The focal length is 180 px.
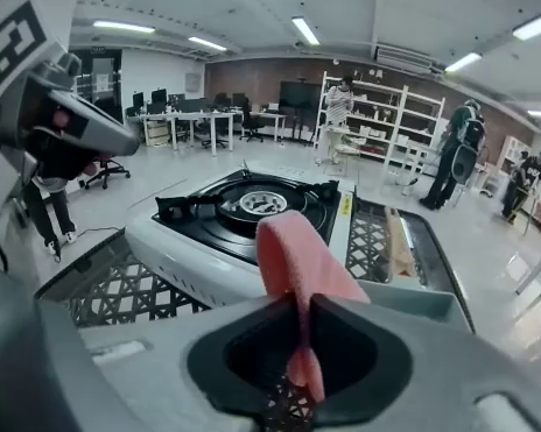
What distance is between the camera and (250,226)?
0.214m

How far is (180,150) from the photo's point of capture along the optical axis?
3.488 m

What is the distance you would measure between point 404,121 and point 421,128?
0.489 metres

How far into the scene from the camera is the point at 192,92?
5.185 meters

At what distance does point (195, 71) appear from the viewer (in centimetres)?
482.9

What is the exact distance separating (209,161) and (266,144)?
1760 mm

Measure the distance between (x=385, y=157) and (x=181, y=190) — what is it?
14.145ft

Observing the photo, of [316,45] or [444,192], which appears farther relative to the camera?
[316,45]

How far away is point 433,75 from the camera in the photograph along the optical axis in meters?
2.333

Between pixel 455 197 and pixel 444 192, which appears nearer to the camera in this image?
pixel 444 192

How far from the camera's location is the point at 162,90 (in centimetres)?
302.6

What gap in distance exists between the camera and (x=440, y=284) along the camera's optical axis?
206 mm

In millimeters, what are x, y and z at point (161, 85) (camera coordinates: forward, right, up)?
(4317, -3500, 3839)

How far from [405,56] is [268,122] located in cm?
401.7

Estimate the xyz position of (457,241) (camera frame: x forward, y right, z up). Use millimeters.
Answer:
(1183, 1895, -302)

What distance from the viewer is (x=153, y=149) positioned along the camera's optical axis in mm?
3620

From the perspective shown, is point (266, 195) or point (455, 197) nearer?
point (266, 195)
